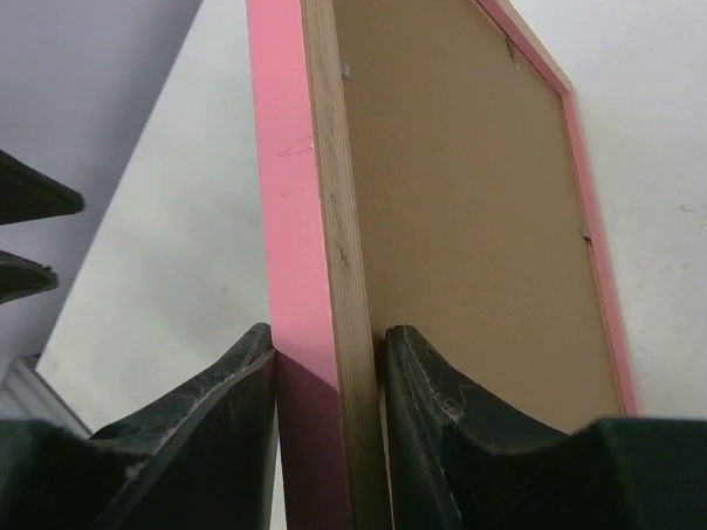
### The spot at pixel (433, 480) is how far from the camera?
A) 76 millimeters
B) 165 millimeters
A

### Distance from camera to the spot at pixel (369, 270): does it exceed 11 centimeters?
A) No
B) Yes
B

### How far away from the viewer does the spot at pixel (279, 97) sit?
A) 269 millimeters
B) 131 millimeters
B

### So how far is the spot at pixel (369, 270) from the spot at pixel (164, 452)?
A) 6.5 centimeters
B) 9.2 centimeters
B

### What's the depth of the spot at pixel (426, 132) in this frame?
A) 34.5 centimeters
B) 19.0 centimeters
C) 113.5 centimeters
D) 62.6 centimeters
B

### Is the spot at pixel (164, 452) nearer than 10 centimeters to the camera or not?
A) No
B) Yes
B

